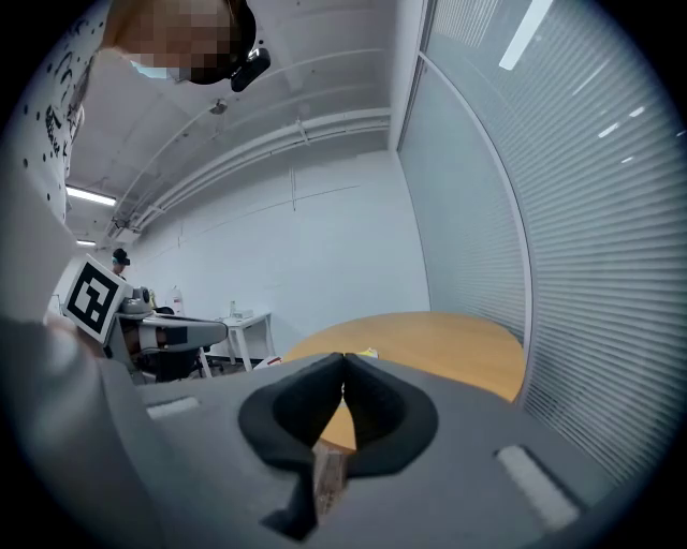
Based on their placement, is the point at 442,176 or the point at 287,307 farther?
the point at 287,307

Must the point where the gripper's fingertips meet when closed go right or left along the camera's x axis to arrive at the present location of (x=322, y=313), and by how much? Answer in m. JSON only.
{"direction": "left", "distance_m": 0.275}

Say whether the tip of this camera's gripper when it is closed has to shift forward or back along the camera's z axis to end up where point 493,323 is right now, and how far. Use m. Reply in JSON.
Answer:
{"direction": "forward", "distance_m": 0.485}

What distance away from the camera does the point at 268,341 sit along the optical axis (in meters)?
1.967

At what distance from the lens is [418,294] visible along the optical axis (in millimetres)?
1739

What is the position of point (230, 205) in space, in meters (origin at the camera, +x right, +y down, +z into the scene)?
(-1.801, -1.061, 2.107)

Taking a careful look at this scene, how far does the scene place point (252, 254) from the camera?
2.037 metres

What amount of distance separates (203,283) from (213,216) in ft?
3.664

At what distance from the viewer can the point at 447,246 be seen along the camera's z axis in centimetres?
105.7

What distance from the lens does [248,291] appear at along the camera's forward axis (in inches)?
80.10

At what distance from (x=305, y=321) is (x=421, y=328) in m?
1.510

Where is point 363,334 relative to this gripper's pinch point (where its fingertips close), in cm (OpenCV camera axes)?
(10.3, 27.9, 74.2)

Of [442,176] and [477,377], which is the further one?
[442,176]

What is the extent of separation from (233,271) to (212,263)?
49.6 centimetres

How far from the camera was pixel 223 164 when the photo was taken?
1.657 metres

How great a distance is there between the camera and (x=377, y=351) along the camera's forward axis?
0.626m

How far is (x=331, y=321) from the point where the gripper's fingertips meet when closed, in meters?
1.893

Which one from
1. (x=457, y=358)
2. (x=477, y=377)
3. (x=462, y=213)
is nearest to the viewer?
(x=477, y=377)

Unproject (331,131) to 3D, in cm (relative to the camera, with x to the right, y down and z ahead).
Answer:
(-17.2, -167.9, 154.9)

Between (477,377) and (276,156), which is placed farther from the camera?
(276,156)

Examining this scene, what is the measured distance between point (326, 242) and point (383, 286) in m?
0.858

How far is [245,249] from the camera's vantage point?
2.052 m

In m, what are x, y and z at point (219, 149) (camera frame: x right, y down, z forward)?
(-1.876, -1.842, 1.686)

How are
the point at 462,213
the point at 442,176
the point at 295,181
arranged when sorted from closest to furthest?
the point at 462,213 < the point at 442,176 < the point at 295,181

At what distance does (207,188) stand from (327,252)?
2.611 m

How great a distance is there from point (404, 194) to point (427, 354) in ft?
5.541

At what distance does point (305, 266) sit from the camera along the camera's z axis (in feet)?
6.429
